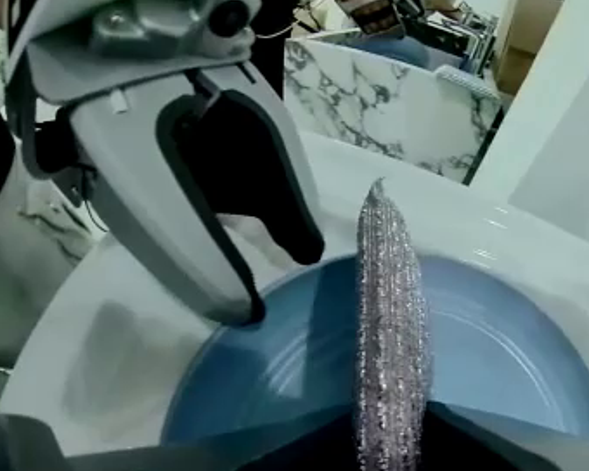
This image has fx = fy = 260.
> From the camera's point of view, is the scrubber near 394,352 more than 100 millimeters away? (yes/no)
no
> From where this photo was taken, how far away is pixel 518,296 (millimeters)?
127 millimeters, roughly.
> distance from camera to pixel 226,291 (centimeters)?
It's 10.0 centimeters away.
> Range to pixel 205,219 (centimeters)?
Roughly 10.0 centimeters from the viewpoint.
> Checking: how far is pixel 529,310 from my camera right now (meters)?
It's roughly 0.121 meters from the lens.
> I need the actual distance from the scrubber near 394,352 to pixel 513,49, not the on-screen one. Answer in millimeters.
Looks like 1303 millimeters.
